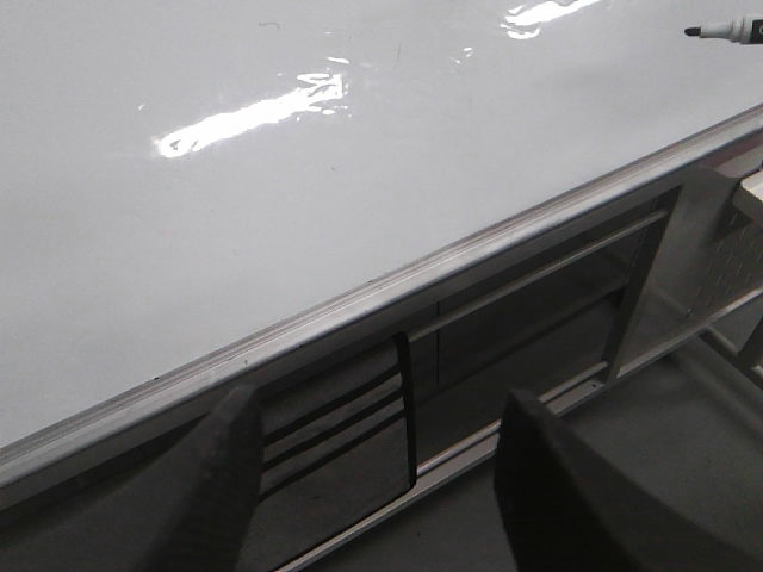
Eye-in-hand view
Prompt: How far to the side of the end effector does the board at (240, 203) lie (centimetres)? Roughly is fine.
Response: 8 to the left

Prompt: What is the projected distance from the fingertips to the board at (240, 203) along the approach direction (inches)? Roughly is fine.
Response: 9

